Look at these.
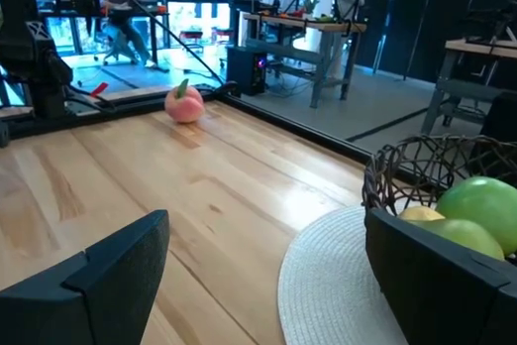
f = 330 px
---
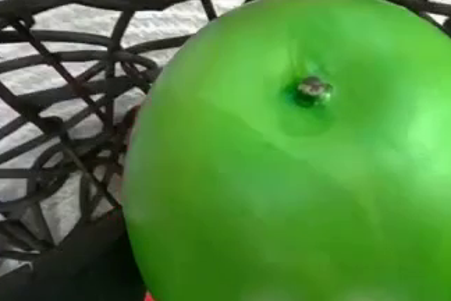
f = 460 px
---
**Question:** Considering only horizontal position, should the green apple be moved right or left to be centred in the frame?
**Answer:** left

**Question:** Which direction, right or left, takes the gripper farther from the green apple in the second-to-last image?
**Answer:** left

